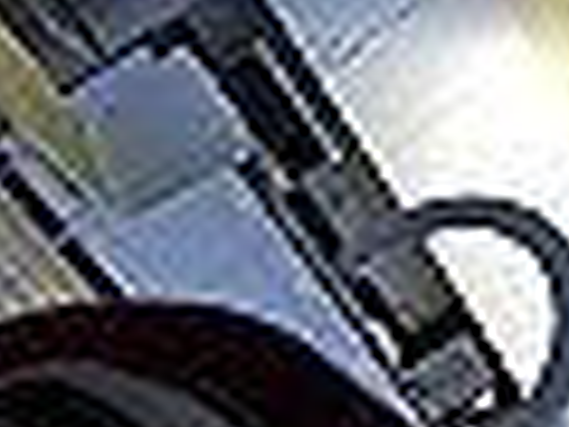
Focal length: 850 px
The camera sees pixel 535,137 at a depth of 4.05 metres.
Between pixel 184,156 and pixel 554,71, the one lying at greater depth is pixel 554,71.
From the viewpoint of this photo, pixel 526,33 is 3.90 metres away.
From where the picture was taken, pixel 554,23 is about 3.89 metres away.
The distance from pixel 554,71 to pixel 459,109 is 0.49 metres.
